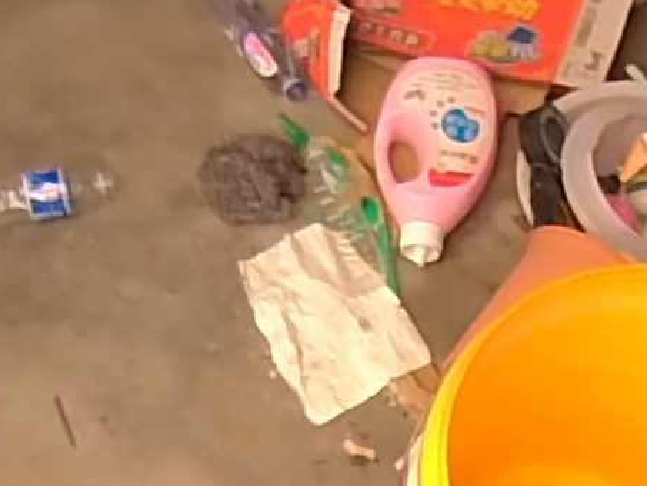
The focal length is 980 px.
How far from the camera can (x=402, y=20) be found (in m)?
1.639

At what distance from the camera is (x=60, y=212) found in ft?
4.576

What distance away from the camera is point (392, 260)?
4.512 ft

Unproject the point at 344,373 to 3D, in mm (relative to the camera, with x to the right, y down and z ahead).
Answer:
(29, 173, 1278)

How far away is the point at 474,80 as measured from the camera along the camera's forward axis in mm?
1447

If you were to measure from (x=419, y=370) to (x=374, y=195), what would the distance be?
0.892 ft

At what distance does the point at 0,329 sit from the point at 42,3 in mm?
621

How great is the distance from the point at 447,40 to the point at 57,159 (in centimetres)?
63.0

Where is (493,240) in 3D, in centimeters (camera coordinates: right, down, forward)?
(24.9, 0.0, 143.6)

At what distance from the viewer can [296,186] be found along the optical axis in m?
1.393

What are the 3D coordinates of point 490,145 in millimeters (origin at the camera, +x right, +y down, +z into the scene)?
(238, -135, 1411)

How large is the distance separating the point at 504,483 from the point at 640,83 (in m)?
0.746

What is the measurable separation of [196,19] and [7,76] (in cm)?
31.1

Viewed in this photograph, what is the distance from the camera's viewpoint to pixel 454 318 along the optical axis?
1325 millimetres

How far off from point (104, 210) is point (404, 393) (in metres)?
0.511

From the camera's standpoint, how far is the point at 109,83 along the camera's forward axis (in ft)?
5.216

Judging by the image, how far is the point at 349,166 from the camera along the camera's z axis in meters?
1.455

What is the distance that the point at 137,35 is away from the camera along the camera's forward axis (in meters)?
1.651
